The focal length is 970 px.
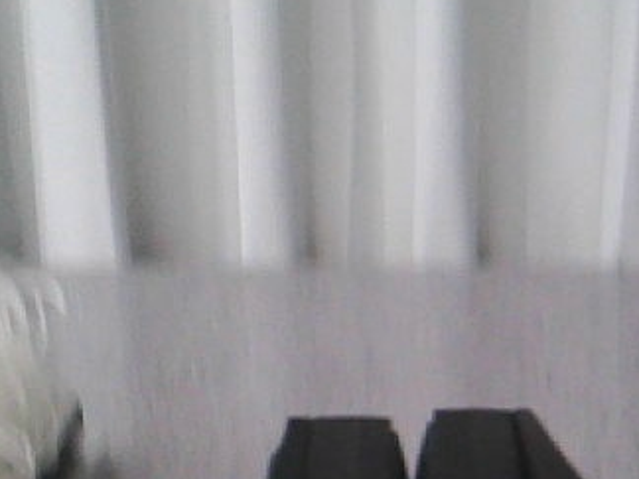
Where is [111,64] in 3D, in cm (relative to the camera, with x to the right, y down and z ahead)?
(-15.2, -12.9, 72.7)

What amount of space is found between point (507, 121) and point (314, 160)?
15.1cm

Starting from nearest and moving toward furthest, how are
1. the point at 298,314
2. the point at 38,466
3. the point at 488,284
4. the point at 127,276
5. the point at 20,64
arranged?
the point at 38,466, the point at 298,314, the point at 488,284, the point at 127,276, the point at 20,64

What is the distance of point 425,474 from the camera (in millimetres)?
96

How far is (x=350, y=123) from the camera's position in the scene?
737mm

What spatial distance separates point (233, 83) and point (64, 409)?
1.180 feet

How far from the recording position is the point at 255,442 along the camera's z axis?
1.490 feet

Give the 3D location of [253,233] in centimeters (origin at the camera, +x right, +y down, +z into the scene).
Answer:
(-5.0, -0.5, 74.1)

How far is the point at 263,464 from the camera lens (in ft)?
1.428

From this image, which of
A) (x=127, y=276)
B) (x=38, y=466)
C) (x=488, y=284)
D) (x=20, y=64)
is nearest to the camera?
(x=38, y=466)

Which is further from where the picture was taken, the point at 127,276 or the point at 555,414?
the point at 127,276

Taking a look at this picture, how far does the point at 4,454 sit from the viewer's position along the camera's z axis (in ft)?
1.186

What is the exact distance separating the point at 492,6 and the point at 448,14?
0.120 ft

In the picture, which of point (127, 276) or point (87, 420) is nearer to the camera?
point (87, 420)

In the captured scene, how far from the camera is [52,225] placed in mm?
767

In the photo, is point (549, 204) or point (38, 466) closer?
point (38, 466)

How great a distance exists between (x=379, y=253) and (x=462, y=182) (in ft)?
0.289

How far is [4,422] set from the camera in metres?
0.363

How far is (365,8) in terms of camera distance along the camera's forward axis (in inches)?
27.79

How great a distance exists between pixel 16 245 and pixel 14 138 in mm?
85

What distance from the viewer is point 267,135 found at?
0.723m

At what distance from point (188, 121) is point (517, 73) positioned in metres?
0.255

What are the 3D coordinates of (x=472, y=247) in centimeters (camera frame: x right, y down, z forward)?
(11.6, 0.6, 72.8)
